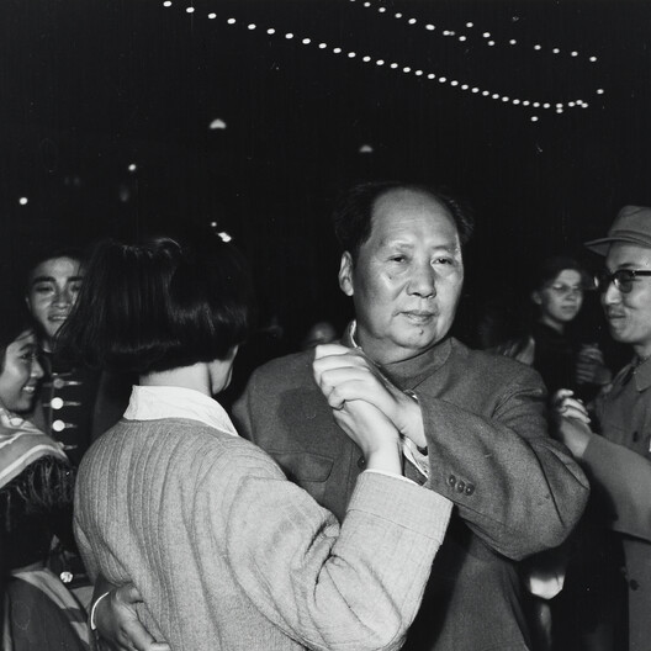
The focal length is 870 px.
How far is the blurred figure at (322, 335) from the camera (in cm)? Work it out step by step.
Opposite edges: (301, 345), (337, 335)
Actual span ~ 13.9 cm
Span in pixels = sqrt((337 - 301)**2 + (345 - 335)**2) = 37 px
Distance = focal length * actual span / span in pixels = 870 * 13.9 / 37 = 326.8 cm
